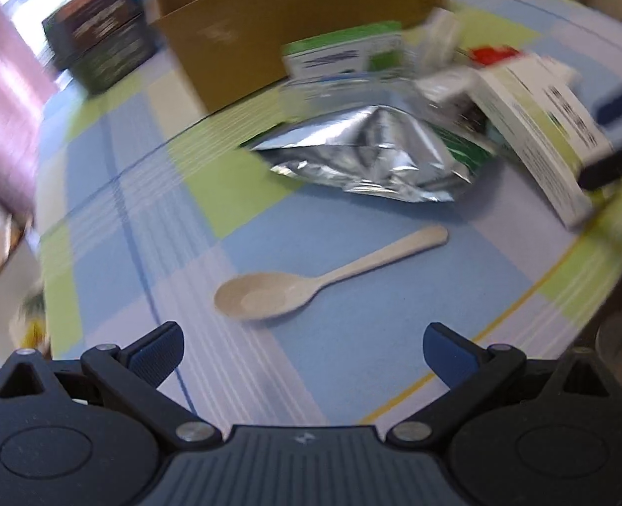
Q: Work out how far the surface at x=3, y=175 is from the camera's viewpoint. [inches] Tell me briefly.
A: Depth: 45.7in.
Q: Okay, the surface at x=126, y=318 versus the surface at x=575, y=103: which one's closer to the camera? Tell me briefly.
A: That's the surface at x=575, y=103.
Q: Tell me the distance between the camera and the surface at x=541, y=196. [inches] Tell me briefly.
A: 9.3in or so.
